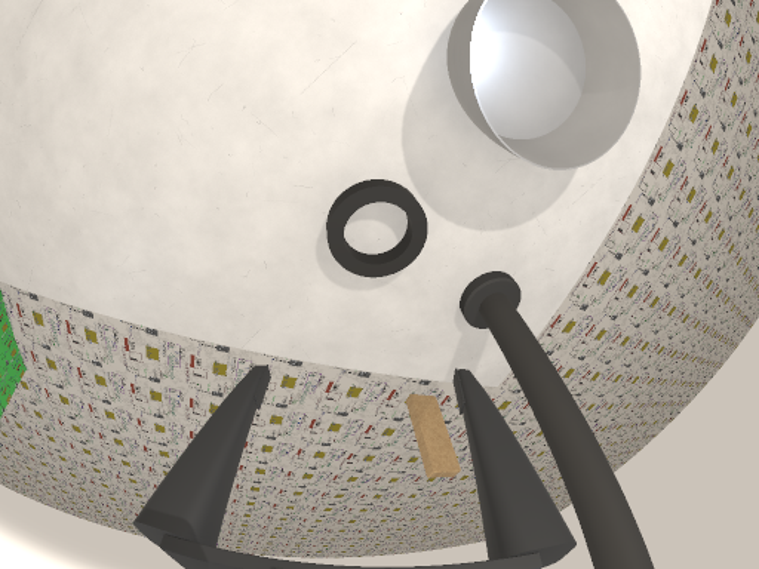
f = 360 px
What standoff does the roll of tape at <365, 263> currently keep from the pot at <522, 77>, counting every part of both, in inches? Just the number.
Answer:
3.9
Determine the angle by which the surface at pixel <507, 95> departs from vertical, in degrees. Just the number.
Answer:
90
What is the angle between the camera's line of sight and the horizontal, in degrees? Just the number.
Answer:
54
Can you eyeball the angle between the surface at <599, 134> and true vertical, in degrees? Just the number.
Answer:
3
